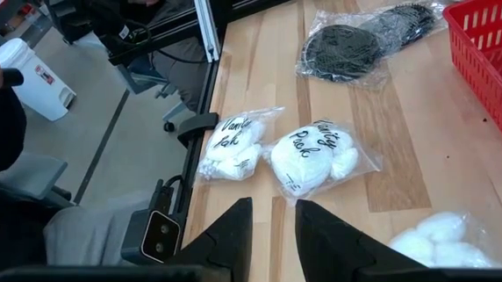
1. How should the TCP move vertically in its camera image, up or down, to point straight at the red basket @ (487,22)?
up
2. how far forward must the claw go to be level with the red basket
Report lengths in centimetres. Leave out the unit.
19.2
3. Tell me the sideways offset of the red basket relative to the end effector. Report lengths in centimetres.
21.0 right
